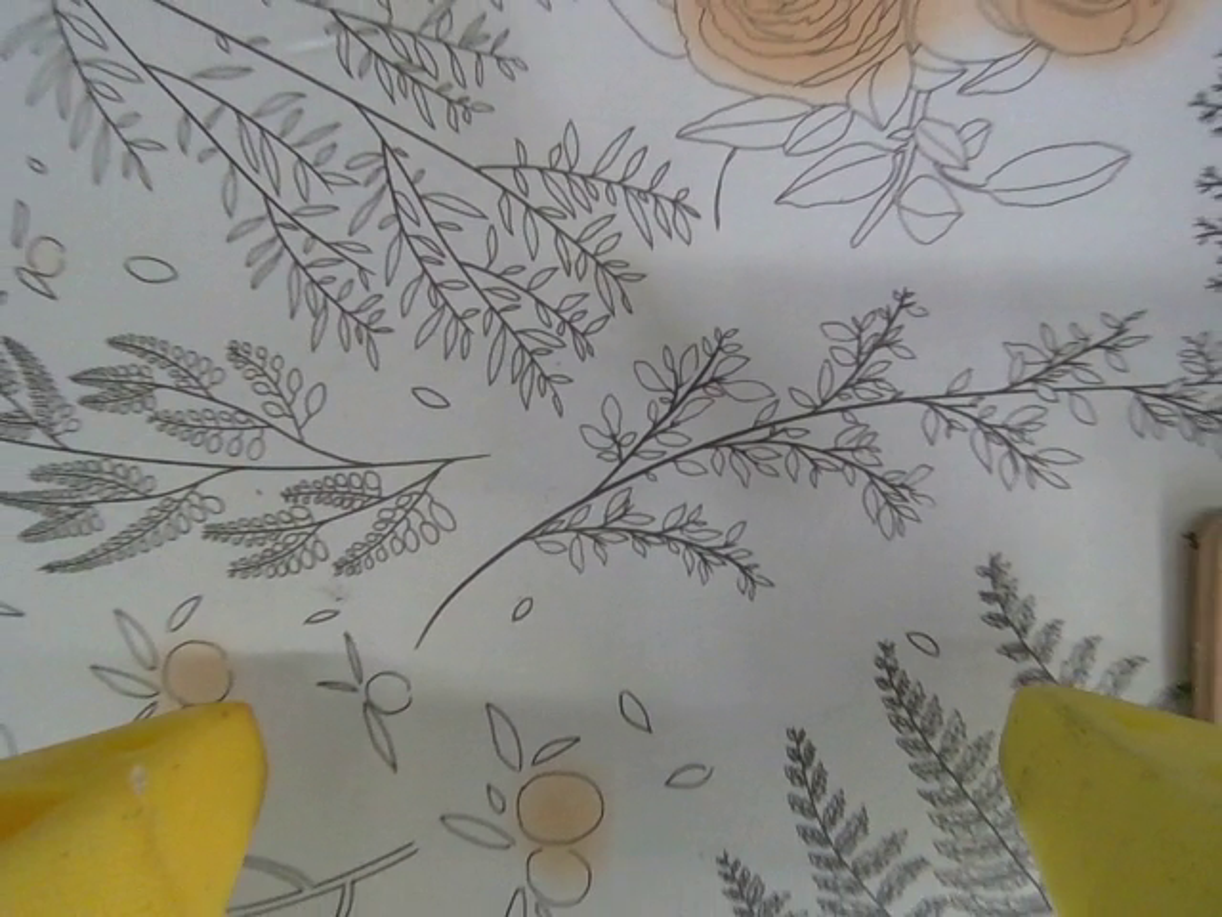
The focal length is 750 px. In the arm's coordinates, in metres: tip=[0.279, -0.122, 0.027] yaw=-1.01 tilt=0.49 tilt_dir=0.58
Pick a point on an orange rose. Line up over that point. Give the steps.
Orange rose: pixel (804, 48)
Spot straight below the gripper: (632, 699)
Error right in the picture ≈ 0.027 m
Error up in the picture ≈ 0.095 m
Picture right, in the arm's axes = (cos(yaw), sin(yaw)) = (cos(-1.01), sin(-1.01)) = (0.532, -0.847)
Picture up, in the arm's axes = (-sin(yaw), cos(yaw)) = (0.847, 0.532)
Move = error right × picture right + error up × picture up = 0.027 × (0.532, -0.847) + 0.095 × (0.847, 0.532) = (0.095, 0.028) m
Goal = tip + move = (0.279, -0.122) + (0.095, 0.028) = (0.374, -0.094) m
Distance to move = √(0.095² + 0.028²) = 0.099 m
Already lined up (within 0.02 m)? 0.099 ≥ 0.02, so no
